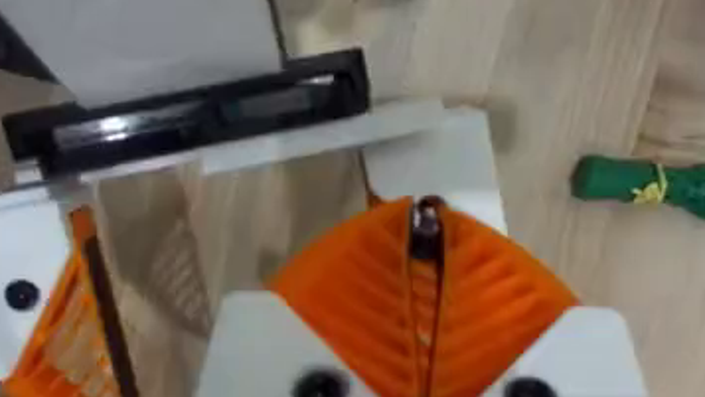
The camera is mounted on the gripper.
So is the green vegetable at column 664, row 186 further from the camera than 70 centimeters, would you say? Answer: no
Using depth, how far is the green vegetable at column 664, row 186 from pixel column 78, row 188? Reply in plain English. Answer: Estimated: 29.9 centimeters.
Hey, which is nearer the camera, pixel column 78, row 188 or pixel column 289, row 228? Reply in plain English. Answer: Should be pixel column 78, row 188.
